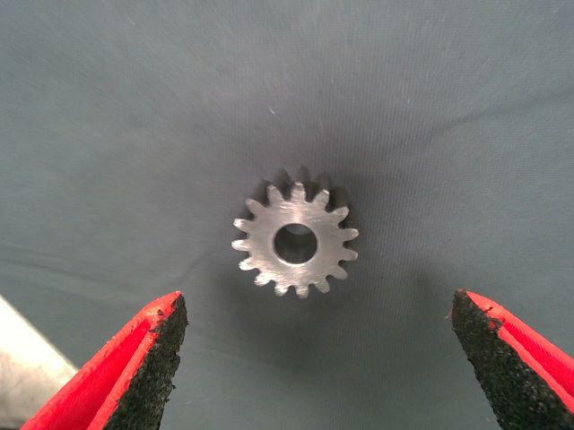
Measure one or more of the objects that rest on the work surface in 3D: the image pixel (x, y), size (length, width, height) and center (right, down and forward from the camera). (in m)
- silver metal gear: [294, 241]; [0.039, 0.038, 0.025]; [0.004, 0.005, 0.124] m

